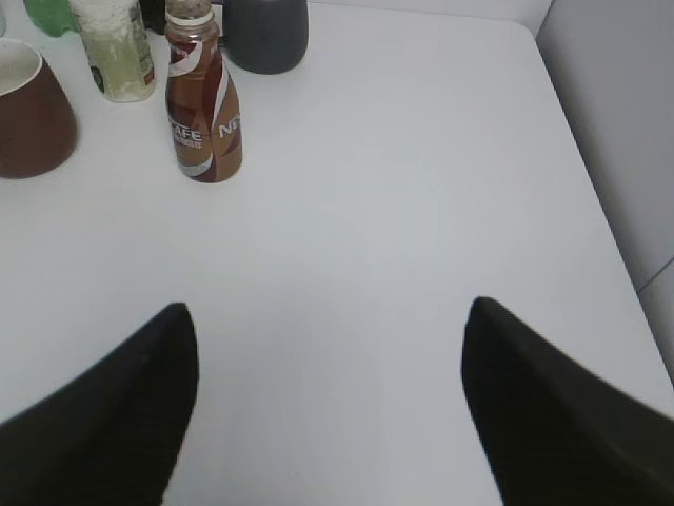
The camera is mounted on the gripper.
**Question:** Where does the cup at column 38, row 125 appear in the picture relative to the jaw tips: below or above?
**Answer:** above

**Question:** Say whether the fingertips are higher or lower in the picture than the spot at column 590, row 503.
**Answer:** higher

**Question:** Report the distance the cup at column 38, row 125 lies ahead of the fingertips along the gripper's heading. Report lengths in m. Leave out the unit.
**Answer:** 0.305

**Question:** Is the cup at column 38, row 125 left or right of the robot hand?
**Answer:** left

